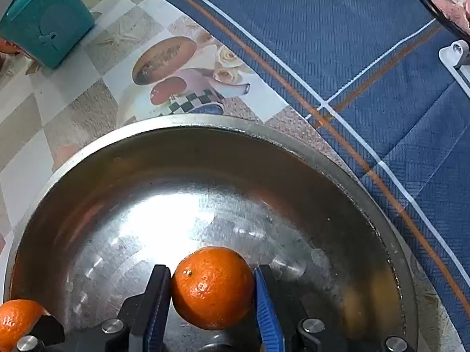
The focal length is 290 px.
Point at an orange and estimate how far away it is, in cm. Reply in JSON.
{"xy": [213, 282], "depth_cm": 10.6}
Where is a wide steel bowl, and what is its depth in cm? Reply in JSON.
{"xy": [159, 189], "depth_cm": 16.6}
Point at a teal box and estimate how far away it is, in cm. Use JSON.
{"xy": [46, 18], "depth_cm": 18.4}
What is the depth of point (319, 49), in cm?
16.7
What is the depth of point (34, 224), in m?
0.15
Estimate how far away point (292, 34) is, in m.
0.17
